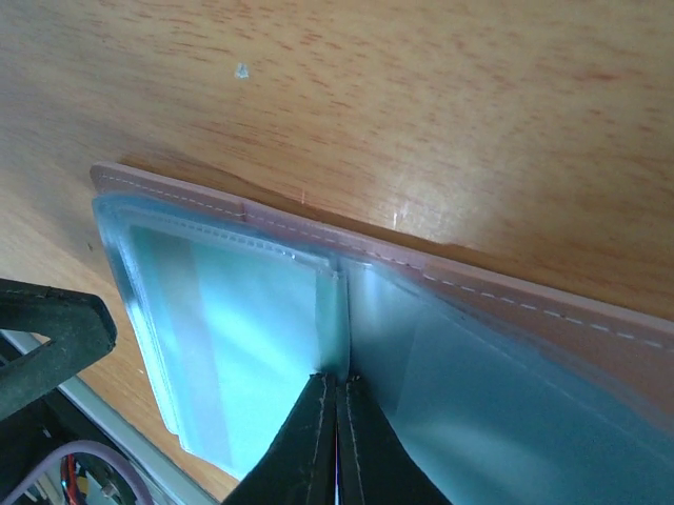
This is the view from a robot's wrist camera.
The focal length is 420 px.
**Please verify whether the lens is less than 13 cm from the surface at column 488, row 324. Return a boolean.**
true

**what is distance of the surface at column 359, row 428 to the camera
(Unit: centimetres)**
around 6.8 cm

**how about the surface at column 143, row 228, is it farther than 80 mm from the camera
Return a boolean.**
true

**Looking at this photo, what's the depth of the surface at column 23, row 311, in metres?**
around 0.106 m

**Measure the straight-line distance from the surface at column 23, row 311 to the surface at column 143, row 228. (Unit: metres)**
around 0.037 m

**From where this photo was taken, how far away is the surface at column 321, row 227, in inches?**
around 3.1 in

